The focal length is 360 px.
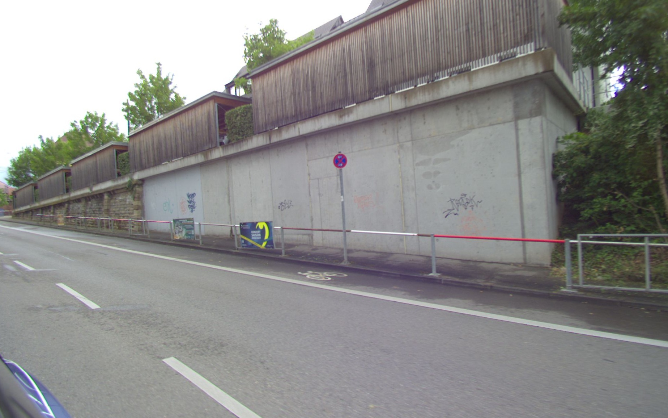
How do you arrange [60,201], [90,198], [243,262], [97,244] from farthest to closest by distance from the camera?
[60,201] > [90,198] > [97,244] > [243,262]

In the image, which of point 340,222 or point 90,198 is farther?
point 90,198

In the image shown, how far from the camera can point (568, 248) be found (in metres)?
8.50

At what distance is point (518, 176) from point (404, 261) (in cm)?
353

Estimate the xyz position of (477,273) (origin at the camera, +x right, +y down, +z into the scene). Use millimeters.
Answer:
(3241, 1423, 8263)

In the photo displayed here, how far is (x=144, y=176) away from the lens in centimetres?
2138

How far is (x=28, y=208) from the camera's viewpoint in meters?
43.3

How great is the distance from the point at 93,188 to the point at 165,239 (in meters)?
15.2

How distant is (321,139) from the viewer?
12358 millimetres

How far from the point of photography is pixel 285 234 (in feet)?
45.2

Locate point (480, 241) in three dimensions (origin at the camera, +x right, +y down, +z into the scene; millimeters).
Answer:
(3688, 797, 9185)

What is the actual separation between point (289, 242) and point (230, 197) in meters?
4.23

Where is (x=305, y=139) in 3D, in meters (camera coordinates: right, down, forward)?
(-1.03, -2.40, 12.84)

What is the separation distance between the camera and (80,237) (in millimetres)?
21544

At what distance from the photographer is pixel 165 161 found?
1976 centimetres

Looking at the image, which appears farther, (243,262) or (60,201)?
(60,201)

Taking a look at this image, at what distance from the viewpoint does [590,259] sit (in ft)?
25.0

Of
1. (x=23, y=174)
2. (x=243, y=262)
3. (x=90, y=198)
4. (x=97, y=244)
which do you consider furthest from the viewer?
(x=23, y=174)

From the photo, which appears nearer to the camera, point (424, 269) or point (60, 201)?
point (424, 269)

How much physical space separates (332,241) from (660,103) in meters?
8.94

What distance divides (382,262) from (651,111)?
21.2ft

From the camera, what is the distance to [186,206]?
18678 millimetres

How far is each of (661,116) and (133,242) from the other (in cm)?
1963
